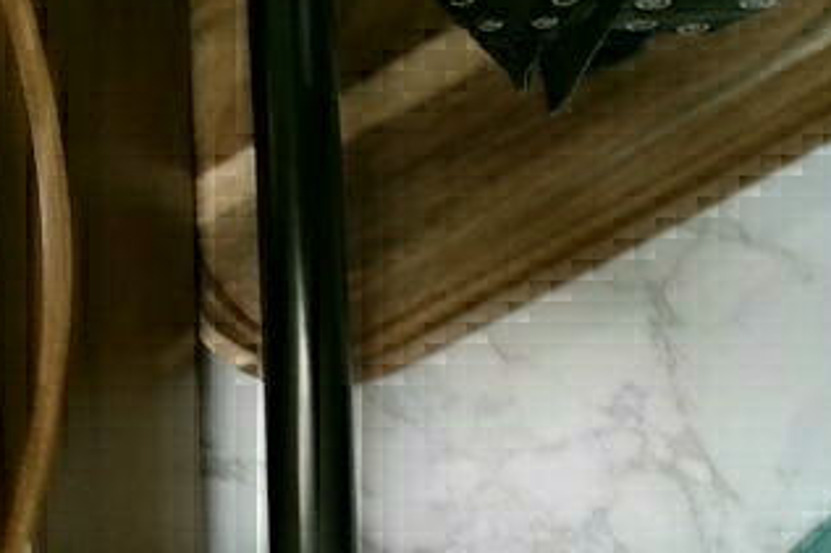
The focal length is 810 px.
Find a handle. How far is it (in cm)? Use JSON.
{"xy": [302, 250], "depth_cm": 19.5}
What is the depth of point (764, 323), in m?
0.25
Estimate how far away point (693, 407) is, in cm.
25.6
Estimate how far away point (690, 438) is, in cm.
25.6
